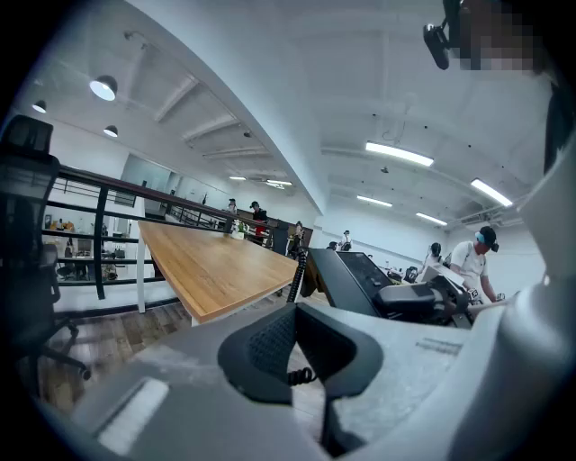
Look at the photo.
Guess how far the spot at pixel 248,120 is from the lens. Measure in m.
1.28

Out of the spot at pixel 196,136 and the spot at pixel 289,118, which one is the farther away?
spot at pixel 196,136

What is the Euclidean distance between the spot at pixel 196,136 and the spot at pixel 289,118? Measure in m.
4.08

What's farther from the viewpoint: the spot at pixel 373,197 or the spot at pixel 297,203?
spot at pixel 297,203

